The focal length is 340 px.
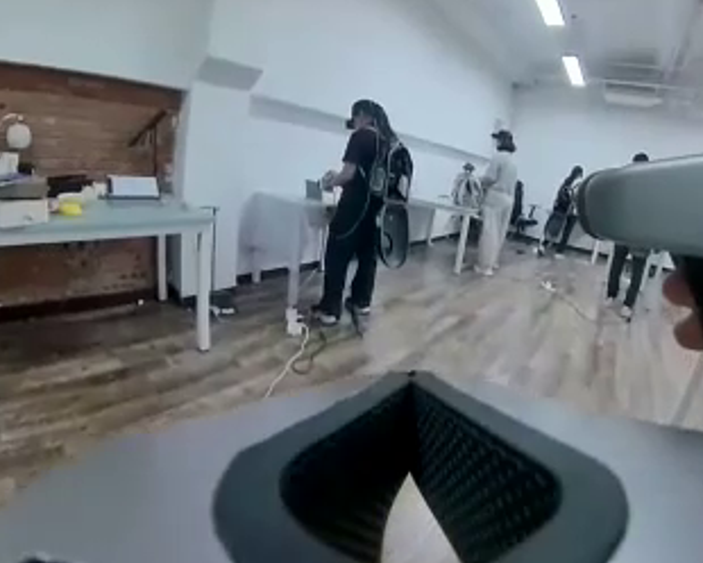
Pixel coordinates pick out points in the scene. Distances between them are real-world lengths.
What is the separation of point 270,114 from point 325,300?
1.440 metres

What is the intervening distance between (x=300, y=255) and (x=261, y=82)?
4.145ft

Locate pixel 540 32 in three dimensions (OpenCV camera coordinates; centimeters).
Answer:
(247.8, -326.1, 330.3)

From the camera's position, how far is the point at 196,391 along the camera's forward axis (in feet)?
5.214

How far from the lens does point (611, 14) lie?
240.7cm

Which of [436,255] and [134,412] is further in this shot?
[436,255]

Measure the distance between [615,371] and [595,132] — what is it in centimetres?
451.5

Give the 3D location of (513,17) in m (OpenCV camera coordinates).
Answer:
(1.931, -3.204, 3.055)

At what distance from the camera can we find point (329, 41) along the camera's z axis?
93.58 inches

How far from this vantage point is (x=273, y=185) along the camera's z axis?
2.646m

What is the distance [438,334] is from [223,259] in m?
1.601

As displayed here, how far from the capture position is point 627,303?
9.387 ft

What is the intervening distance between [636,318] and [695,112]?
3933 mm

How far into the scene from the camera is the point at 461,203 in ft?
11.821

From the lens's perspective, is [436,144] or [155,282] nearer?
[155,282]

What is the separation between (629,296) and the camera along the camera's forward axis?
2.828 meters

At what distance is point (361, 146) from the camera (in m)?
1.982

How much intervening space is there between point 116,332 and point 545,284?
13.205 ft

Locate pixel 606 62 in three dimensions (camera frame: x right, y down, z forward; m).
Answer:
(3.969, -3.315, 3.679)

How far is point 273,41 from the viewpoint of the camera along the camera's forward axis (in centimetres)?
206.3

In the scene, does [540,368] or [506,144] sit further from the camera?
[506,144]

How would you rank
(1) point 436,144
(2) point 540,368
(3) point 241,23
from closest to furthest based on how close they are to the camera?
(3) point 241,23, (2) point 540,368, (1) point 436,144

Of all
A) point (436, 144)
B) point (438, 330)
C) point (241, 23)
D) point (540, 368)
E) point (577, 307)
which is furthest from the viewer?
point (436, 144)
